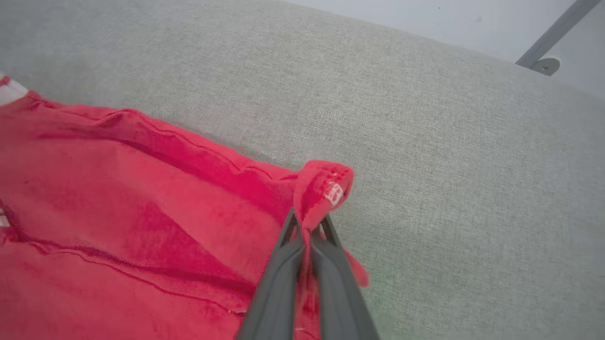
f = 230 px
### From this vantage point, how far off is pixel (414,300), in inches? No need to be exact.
Approx. 7 inches

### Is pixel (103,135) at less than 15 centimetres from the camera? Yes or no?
No

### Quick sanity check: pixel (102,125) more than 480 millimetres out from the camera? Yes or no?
No

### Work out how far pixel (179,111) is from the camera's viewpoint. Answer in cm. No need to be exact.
Approx. 21 centimetres

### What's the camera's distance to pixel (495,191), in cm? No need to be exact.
Approx. 20 centimetres

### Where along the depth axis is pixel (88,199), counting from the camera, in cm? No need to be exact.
Approx. 18 centimetres

